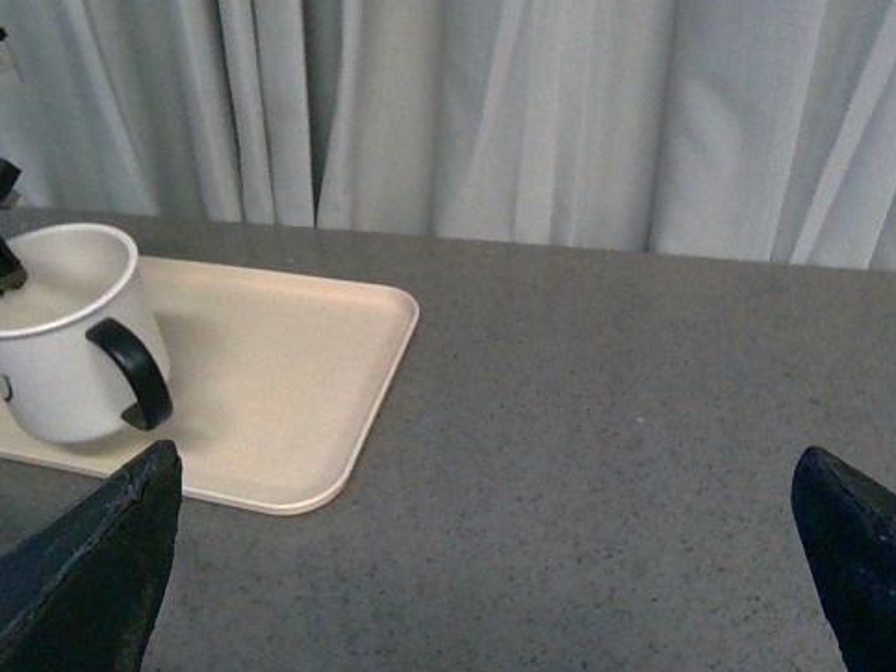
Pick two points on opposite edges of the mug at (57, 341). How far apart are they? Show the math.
Physical size ≈ 12.6 cm
Edge pixels: (27, 235), (86, 440)
Apparent size = √((86 - 27)² + (440 - 235)²) = 213 px
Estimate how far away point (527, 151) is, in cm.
60.7
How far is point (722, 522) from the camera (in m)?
0.40
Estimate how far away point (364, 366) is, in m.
0.52
